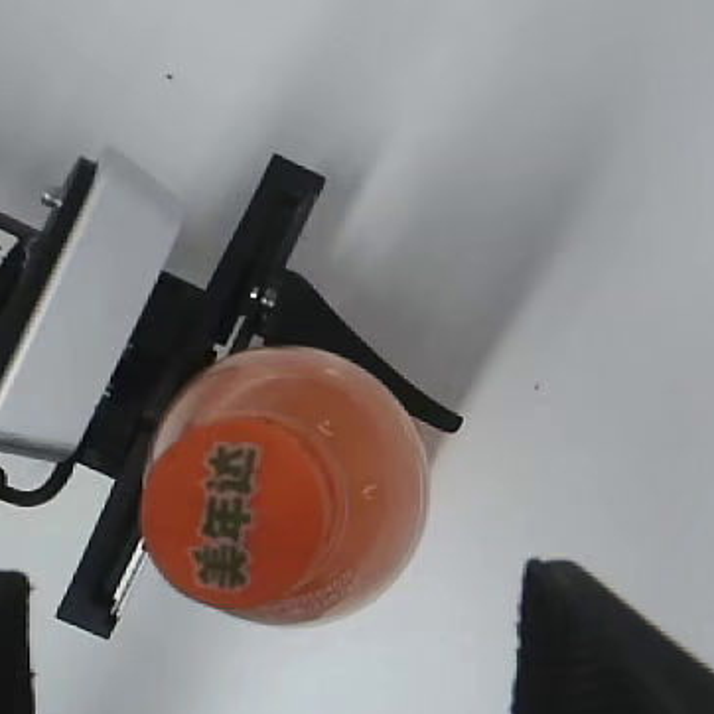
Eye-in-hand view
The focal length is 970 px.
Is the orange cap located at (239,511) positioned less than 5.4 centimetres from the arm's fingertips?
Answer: Yep.
